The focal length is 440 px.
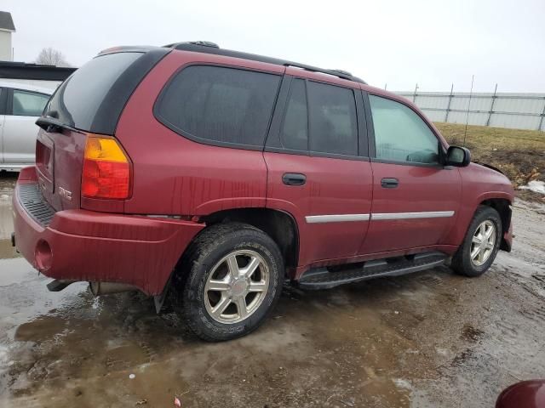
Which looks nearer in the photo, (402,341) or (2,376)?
(2,376)

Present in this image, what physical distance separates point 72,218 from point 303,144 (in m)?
1.57

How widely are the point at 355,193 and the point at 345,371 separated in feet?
4.23

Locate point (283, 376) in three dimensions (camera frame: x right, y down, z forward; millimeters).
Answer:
(63, 1028, 2641)

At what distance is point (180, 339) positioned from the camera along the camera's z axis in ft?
9.60

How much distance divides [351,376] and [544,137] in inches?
669

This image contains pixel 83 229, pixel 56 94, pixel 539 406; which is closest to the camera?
pixel 539 406

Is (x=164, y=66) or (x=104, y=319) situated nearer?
(x=164, y=66)

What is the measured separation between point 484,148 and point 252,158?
13.4 meters

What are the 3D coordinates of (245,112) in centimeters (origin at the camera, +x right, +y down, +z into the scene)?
(-17, -59, 287)

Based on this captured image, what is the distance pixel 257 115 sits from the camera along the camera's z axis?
292 cm

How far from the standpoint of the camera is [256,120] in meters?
2.91

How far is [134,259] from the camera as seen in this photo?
2484mm

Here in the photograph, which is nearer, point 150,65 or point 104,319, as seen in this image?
point 150,65

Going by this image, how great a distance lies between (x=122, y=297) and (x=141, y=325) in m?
0.53

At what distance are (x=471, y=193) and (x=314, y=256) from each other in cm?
202

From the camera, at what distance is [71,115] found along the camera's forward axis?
2.70 meters

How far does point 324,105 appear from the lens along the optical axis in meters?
3.29

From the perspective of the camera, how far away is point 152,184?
245 centimetres

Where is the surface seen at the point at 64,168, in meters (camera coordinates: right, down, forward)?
(-1.22, -0.21, 2.59)

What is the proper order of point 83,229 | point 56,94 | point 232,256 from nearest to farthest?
point 83,229, point 232,256, point 56,94

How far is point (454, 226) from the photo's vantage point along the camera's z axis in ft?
14.3

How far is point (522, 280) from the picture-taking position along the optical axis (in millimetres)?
4844
